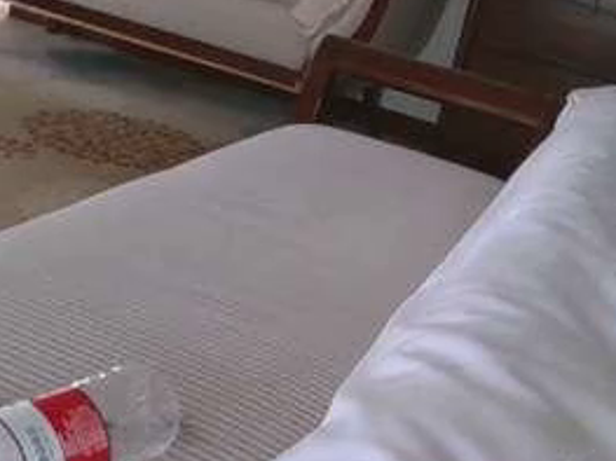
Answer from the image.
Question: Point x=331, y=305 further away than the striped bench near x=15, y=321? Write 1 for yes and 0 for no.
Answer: 1

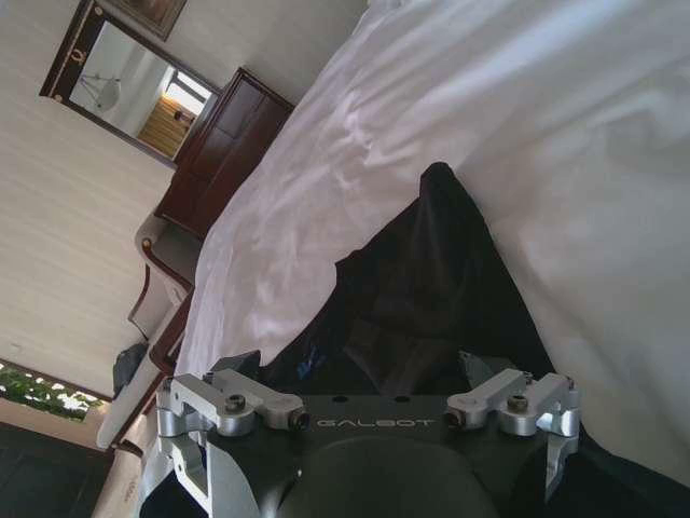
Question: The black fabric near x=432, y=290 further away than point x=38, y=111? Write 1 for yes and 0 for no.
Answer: 0

